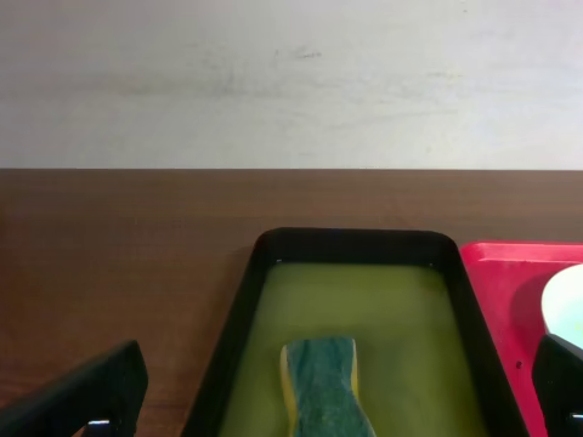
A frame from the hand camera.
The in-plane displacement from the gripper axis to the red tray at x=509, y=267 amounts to 171 millimetres right and 150 millimetres down.
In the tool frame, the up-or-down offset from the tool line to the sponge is 135 millimetres down.
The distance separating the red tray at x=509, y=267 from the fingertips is 354 millimetres.
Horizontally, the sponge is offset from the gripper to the left.
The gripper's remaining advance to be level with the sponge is 131 millimetres.
